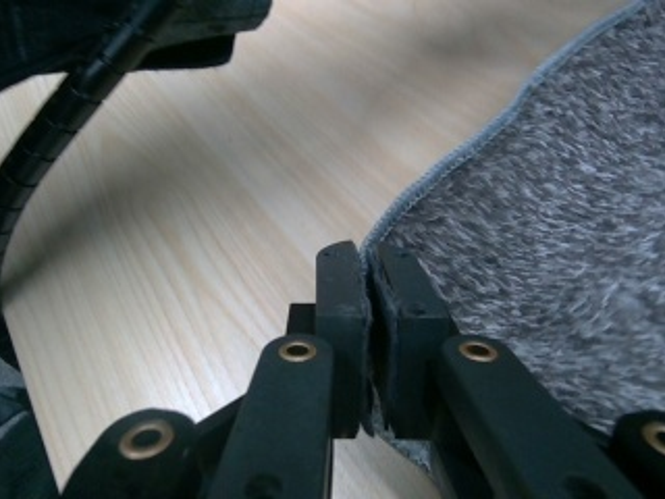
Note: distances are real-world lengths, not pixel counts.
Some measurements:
Euclidean distance point [510, 144] to point [84, 156]	7.7 in
estimated depth of point [400, 146]	7.6 in
camera proximity point [84, 156] vs point [412, 292]	point [412, 292]
camera range to point [657, 77]	7.4 in
range point [400, 146] to point [412, 292]	4.7 in
depth of point [605, 410]	4.3 in
point [111, 127] depth (from camera)	8.9 in
point [510, 144] z-depth	7.2 in
